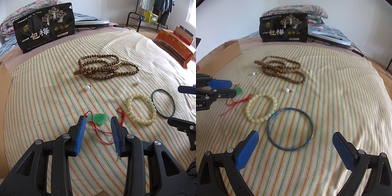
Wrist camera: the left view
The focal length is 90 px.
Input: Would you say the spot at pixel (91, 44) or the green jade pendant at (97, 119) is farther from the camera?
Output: The spot at pixel (91, 44).
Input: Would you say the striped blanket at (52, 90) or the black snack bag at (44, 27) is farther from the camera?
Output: The black snack bag.
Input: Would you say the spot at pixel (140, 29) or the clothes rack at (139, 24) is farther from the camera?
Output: The spot at pixel (140, 29).
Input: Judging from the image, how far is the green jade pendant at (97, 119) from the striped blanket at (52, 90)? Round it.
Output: 10 cm.
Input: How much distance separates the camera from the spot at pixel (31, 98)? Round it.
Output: 14 cm.
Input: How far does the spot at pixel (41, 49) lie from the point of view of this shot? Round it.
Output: 25 cm.
